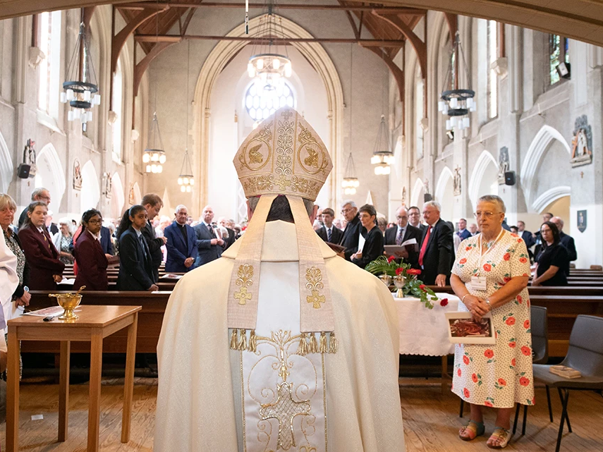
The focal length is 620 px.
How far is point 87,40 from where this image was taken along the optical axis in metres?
13.8

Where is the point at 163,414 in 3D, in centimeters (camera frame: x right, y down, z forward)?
(-42, 57, 186)

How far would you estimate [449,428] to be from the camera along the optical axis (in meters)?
4.04

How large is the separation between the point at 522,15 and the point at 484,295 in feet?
7.86

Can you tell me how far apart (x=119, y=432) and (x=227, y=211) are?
765 inches

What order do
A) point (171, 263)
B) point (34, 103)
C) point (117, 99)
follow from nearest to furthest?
point (171, 263), point (34, 103), point (117, 99)

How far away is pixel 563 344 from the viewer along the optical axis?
531cm

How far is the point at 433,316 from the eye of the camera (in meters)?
4.56

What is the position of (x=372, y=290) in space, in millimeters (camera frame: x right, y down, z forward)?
(218, 199, 1906)

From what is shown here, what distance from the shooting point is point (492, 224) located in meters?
3.69

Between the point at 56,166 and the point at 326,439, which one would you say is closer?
the point at 326,439

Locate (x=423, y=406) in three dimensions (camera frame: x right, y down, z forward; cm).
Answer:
(90, 133, 459)

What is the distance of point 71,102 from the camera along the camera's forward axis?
11512mm

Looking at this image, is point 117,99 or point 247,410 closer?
point 247,410

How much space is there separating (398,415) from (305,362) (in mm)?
332

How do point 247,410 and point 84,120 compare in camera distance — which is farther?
point 84,120

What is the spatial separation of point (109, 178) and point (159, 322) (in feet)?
43.0

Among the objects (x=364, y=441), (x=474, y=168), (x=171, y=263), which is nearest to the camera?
(x=364, y=441)

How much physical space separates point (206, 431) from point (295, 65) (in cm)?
2284

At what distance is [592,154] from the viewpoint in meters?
9.93

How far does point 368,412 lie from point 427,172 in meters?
16.4

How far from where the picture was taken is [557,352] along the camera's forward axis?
5293 millimetres

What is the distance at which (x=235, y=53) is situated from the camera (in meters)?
23.2
